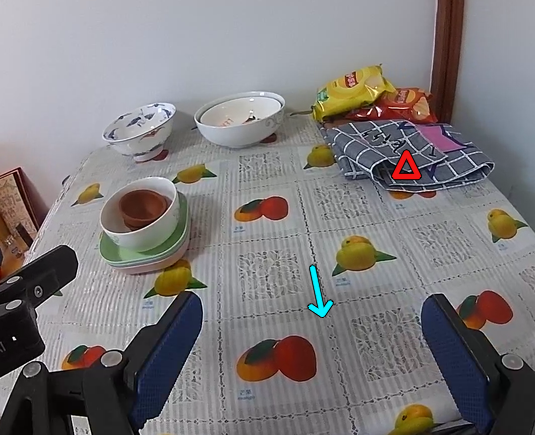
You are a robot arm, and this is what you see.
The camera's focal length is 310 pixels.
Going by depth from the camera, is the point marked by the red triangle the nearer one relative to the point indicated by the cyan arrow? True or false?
False
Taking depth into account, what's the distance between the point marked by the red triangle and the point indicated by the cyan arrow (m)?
About 0.297 metres
